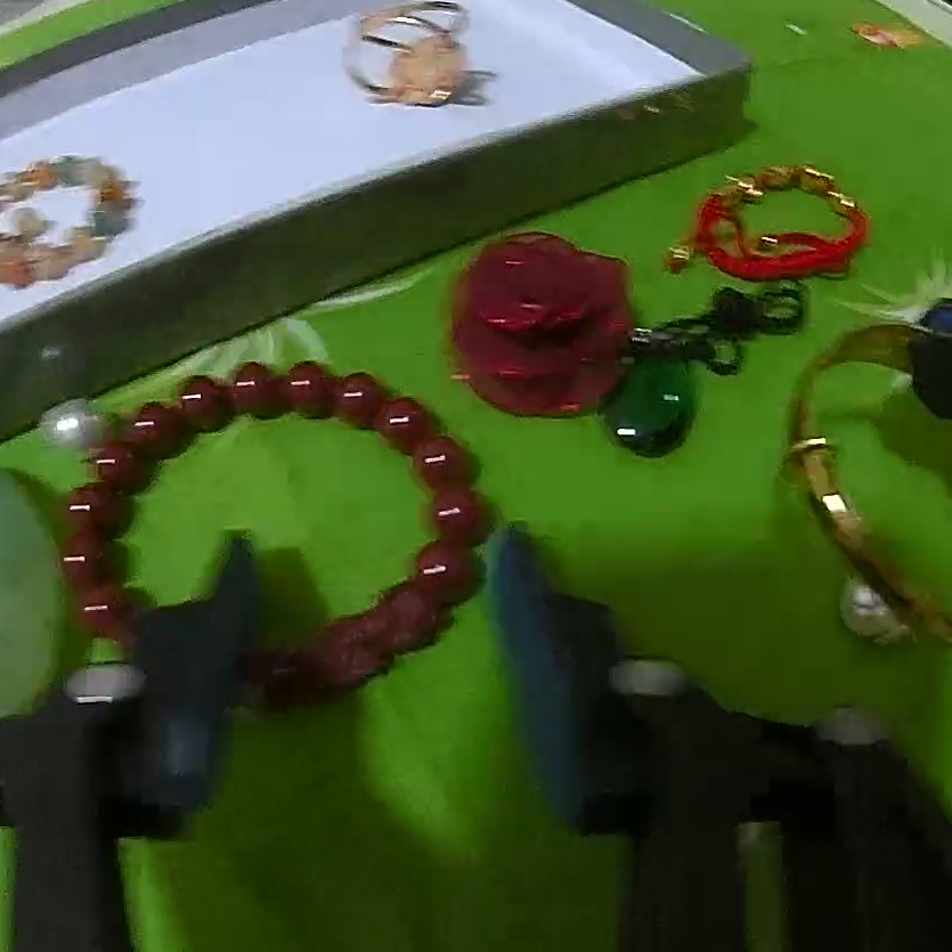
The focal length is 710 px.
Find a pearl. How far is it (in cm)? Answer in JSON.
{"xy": [78, 426], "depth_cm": 14.5}
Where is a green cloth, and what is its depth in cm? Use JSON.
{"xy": [375, 926], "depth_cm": 8.8}
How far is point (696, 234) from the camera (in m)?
0.177
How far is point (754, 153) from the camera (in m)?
0.210
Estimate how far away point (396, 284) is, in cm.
17.7
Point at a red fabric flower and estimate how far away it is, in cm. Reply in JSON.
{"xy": [539, 330], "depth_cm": 14.3}
